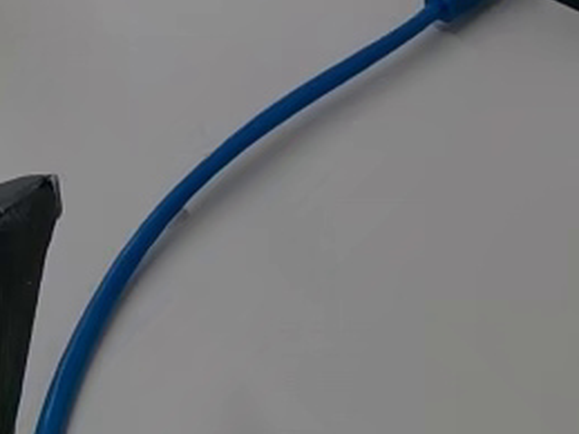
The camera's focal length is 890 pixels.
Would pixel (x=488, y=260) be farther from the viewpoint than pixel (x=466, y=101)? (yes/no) no
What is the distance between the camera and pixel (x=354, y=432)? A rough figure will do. ~164 mm
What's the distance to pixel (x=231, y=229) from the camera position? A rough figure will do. ~197 mm
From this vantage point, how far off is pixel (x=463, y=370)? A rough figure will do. ~169 mm
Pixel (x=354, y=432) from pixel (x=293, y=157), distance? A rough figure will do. ~70 mm
